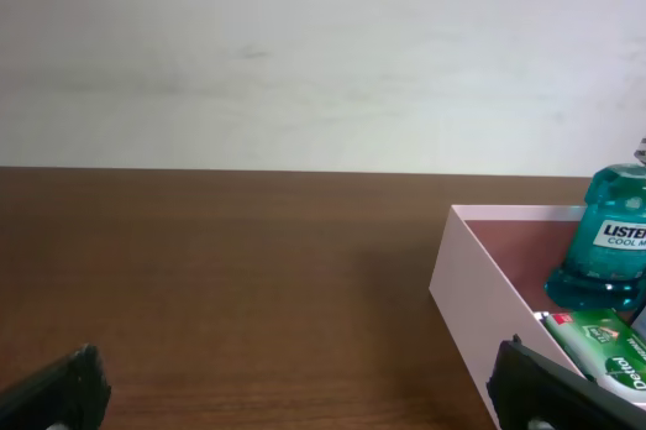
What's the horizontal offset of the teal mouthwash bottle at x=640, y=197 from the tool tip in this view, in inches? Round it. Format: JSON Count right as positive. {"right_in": 10}
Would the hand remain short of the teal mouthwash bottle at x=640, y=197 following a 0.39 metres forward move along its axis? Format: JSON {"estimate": false}
